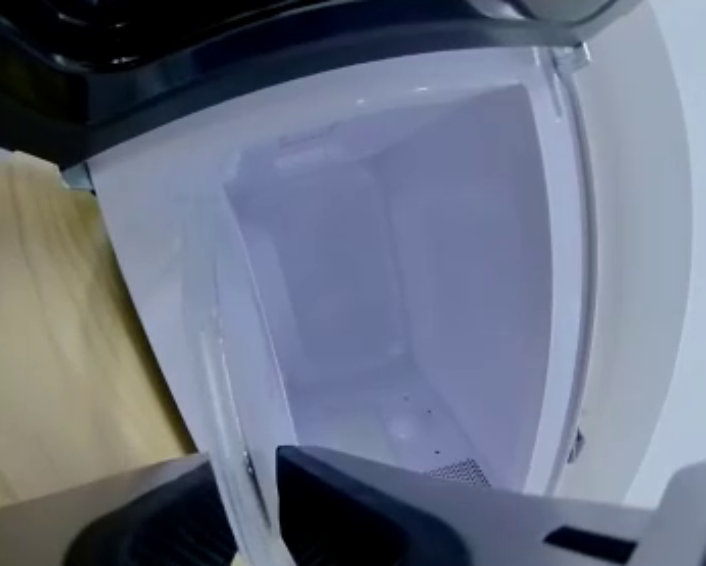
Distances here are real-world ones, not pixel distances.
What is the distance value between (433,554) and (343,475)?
0.037 m

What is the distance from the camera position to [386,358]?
1.504ft

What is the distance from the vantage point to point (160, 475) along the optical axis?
6.5 cm

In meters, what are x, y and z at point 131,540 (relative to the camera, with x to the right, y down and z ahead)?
(-0.040, 0.052, 0.038)

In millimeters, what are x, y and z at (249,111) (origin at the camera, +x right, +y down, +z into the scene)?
(-42, -77, 123)

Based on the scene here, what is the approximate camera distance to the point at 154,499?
2.07 inches

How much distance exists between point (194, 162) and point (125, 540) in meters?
0.132

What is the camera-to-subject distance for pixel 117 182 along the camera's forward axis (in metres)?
0.105

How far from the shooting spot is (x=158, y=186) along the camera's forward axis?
112 mm

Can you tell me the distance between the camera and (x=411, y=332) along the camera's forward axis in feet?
1.509

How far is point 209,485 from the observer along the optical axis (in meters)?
0.072

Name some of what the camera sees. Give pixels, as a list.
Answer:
- plate (235, 391)

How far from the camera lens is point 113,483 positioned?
5.4 cm
